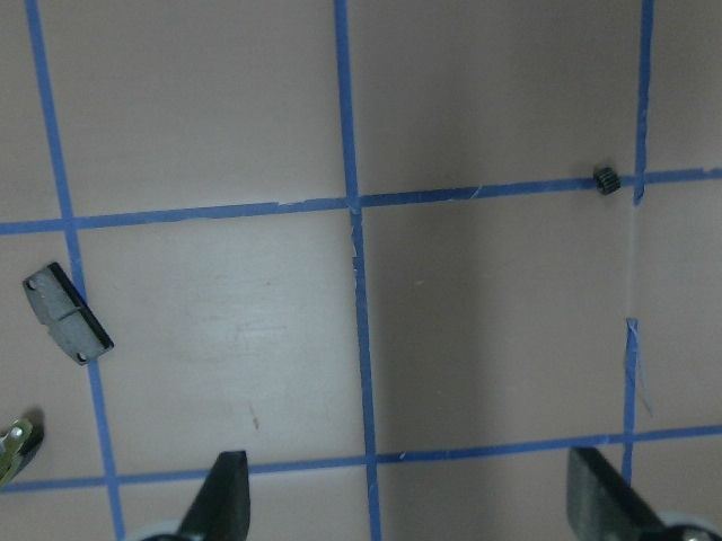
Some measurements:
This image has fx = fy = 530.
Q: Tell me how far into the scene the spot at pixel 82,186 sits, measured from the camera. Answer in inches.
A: 17 in from the camera.
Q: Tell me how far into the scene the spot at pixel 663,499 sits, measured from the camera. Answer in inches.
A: 20 in from the camera.
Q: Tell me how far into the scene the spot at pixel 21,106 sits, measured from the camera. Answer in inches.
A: 16 in from the camera.
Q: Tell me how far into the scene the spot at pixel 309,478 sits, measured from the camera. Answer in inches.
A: 20 in from the camera.
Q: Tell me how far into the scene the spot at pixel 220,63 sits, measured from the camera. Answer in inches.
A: 16 in from the camera.
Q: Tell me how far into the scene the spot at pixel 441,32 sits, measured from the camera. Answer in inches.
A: 16 in from the camera.
